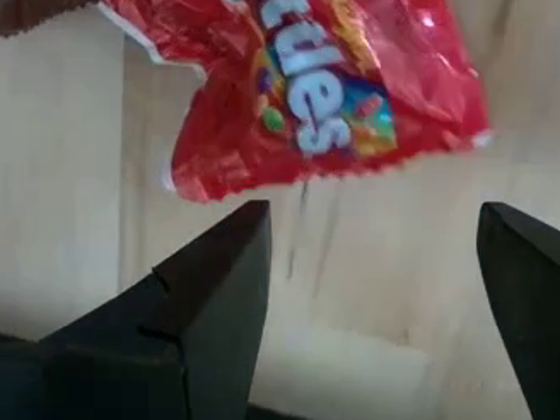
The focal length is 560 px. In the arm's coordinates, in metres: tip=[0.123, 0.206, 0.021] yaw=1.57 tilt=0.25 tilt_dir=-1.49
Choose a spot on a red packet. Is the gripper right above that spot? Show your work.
Red packet: pixel (308, 12)
Going straight down, the gripper lands at: (407, 182)
Error right in the image: about -0.018 m
Error up in the image: about 0.041 m
Image right, in the arm's axes = (cos(yaw), sin(yaw)) = (cos(1.57), sin(1.57)) = (0.001, 1.000)
Image up, in the arm's axes = (-sin(yaw), cos(yaw)) = (-1.000, 0.001)
Move = error right * image right + error up * image up = -0.018 * (0.001, 1.000) + 0.041 * (-1.000, 0.001) = (-0.041, -0.018) m
Goal = tip + move = (0.123, 0.206) + (-0.041, -0.018) = (0.082, 0.188) m
Distance to move = sqrt((-0.041)^2 + (-0.018)^2) = 0.045 m
Lined up (within 0.02 m)? 0.045 >= 0.02, so no
